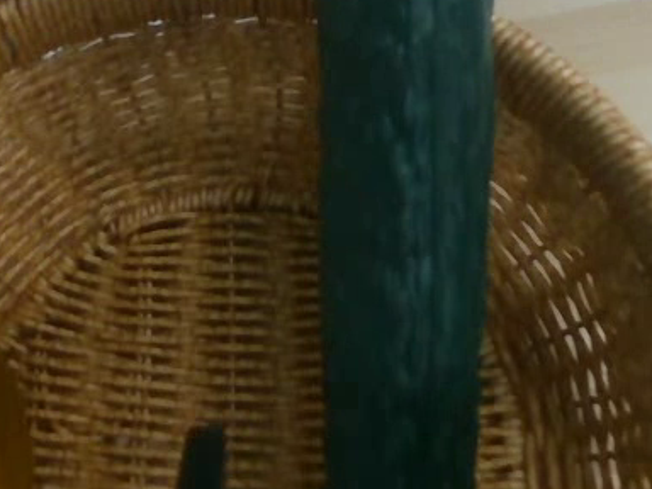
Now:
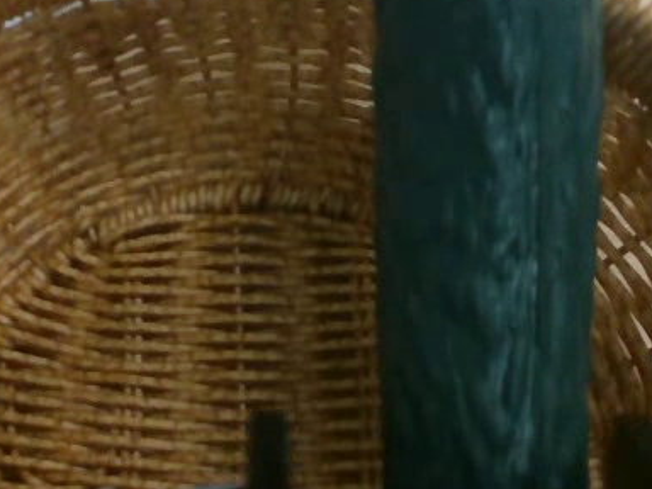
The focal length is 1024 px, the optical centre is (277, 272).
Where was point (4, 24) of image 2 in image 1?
[40, 57]
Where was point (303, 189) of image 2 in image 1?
[286, 192]
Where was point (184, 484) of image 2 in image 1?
[183, 435]
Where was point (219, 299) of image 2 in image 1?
[216, 284]
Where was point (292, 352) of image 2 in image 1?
[275, 329]
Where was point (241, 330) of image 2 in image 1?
[233, 310]
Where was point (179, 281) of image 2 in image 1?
[183, 268]
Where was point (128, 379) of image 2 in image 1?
[140, 349]
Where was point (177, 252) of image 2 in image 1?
[182, 244]
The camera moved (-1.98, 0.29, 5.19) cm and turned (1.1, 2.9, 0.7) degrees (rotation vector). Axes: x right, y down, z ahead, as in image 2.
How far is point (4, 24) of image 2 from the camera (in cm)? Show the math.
Same point in image 1: (40, 57)
Lens distortion: small
With the camera's turn undone = (40, 57) rotated by (-1.1, -2.9, -0.7) degrees = (-17, 78)
Disparity in y = 78 − 24 = 54 px
Pixels from centre = 78 − 272 = -194 px
Depth = (focal length × move down − pixels from centre × move ahead) / disparity = (1024 × 0.29 − (-194) × 5.19) / 54 = (296.96 − (-1006.86)) / 54 = 1303.82 / 54 = 24.1 cm
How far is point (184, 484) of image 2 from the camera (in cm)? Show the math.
Same point in image 1: (183, 435)
Lens distortion: small
With the camera's turn undone = (183, 435) rotated by (-1.1, -2.9, -0.7) degrees = (132, 458)
Disparity in x = 132 − 184 = -52 px
Pixels from centre = 132 − 277 = -145 px
Depth = (focal length × move right − pixels from centre × move ahead) / disparity = (1024 × (-1.98) − (-145) × 5.19) / (-52) = (-2027.52 − (-752.55)) / (-52) = -1274.97 / (-52) = 24.5 cm
